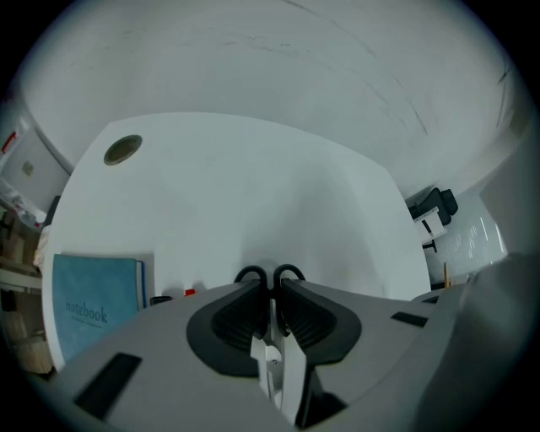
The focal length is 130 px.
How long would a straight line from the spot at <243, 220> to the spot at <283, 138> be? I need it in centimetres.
roughly 19.8 centimetres

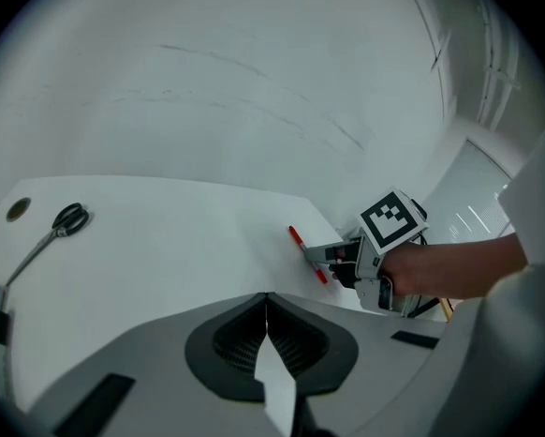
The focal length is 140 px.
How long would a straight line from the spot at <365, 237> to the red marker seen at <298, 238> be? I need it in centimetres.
roughly 15.1 centimetres

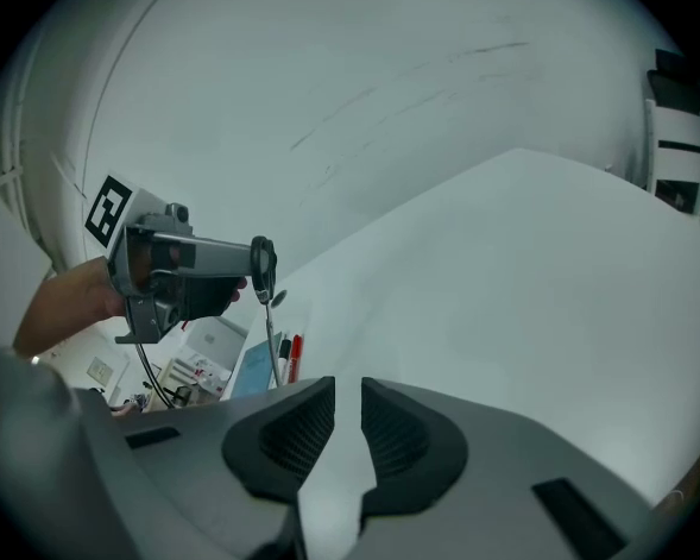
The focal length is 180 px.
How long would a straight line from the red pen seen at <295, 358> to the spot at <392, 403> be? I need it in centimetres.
roughly 23.5 centimetres

